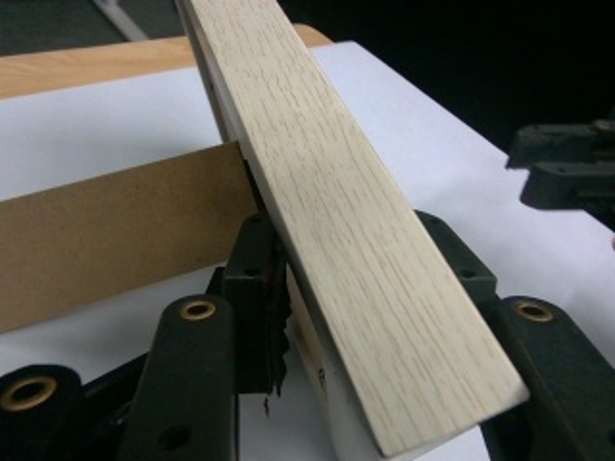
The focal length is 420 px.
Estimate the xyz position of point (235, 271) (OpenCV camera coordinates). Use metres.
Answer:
(-0.014, 0.008, 0.079)

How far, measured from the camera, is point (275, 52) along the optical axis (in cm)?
10.8

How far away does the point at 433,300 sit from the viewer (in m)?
0.066

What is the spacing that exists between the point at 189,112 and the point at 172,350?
1.117 ft

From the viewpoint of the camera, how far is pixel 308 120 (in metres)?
0.091

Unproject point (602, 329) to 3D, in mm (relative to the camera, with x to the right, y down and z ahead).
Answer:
(253, 85, 359)

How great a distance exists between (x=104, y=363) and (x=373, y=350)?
0.644 ft

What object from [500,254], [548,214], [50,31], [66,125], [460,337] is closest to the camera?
[460,337]

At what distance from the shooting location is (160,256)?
198 mm

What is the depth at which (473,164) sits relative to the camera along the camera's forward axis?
0.469m

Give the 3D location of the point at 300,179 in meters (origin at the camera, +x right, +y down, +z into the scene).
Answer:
(-0.001, -0.010, 0.080)

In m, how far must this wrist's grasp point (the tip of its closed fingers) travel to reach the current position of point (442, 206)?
0.311

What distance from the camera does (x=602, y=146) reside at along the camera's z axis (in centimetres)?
22.6

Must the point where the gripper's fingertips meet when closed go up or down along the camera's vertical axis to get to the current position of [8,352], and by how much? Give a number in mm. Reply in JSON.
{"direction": "down", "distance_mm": 53}

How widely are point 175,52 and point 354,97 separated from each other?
8.13 inches

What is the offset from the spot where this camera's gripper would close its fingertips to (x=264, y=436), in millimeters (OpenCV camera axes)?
(-31, 100, 102)

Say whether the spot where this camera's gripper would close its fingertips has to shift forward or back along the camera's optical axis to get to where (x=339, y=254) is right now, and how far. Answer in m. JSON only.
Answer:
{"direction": "back", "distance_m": 0.043}

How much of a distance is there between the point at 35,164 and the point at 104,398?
0.275 m

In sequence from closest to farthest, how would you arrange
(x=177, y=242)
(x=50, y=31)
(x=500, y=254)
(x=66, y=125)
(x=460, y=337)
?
(x=460, y=337)
(x=177, y=242)
(x=66, y=125)
(x=500, y=254)
(x=50, y=31)

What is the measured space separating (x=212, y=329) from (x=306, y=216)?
2.5cm

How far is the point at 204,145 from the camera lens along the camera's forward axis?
1.133 feet

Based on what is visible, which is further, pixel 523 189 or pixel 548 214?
pixel 548 214

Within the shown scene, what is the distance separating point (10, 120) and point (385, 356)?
341 millimetres

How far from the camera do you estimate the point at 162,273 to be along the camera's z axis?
0.210 meters

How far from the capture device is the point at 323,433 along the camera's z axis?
22.7cm

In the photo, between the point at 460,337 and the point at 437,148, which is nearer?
the point at 460,337

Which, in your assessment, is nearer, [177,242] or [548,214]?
[177,242]
